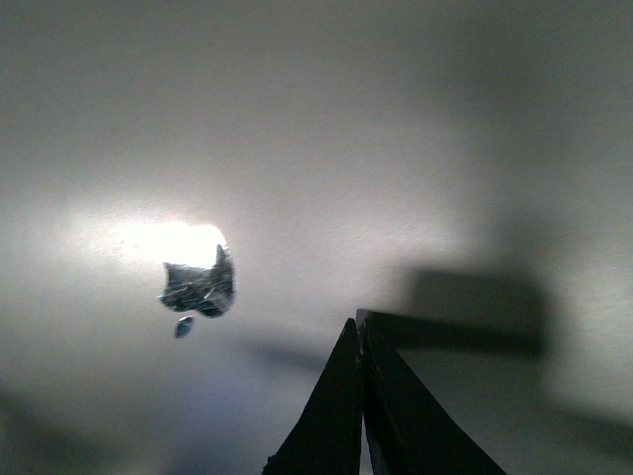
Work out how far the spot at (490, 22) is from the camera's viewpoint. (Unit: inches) 3.2 in
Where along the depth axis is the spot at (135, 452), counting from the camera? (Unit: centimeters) 14.2 cm
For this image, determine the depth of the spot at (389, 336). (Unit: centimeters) 10.0 cm
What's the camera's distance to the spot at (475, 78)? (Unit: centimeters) 8.3 cm
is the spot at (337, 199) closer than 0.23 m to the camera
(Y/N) Y
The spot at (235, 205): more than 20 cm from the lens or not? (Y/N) N
